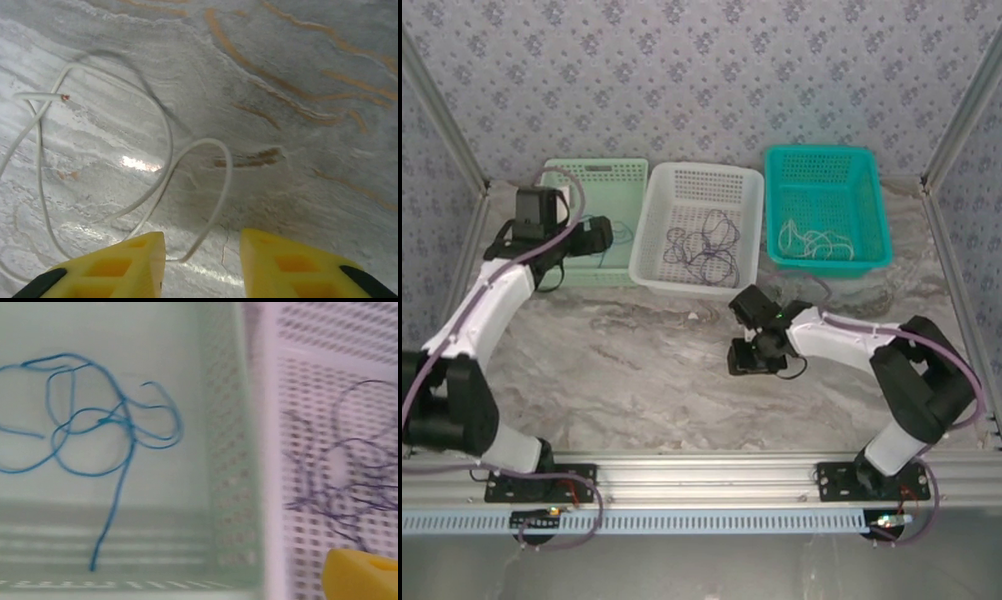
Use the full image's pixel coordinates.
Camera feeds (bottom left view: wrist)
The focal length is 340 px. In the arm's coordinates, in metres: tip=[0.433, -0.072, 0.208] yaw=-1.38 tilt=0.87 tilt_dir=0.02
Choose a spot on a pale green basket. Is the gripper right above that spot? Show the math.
Pale green basket: pixel (226, 407)
Going straight down, the gripper lands at: (114, 579)
Offset right in the picture ≈ 0.088 m
Offset up in the picture ≈ 0.136 m
Picture right, in the arm's axes = (cos(yaw), sin(yaw)) = (cos(-1.38), sin(-1.38)) = (0.190, -0.982)
Picture up, in the arm's axes = (-sin(yaw), cos(yaw)) = (0.982, 0.190)
Move = offset right × picture right + offset up × picture up = 0.088 × (0.190, -0.982) + 0.136 × (0.982, 0.190) = (0.150, -0.061) m
Goal = tip + move = (0.433, -0.072) + (0.150, -0.061) = (0.583, -0.133) m
Length of the move = √(0.150² + (-0.061)²) = 0.162 m
Lined up (within 0.02 m)? 0.162 ≥ 0.02, so no
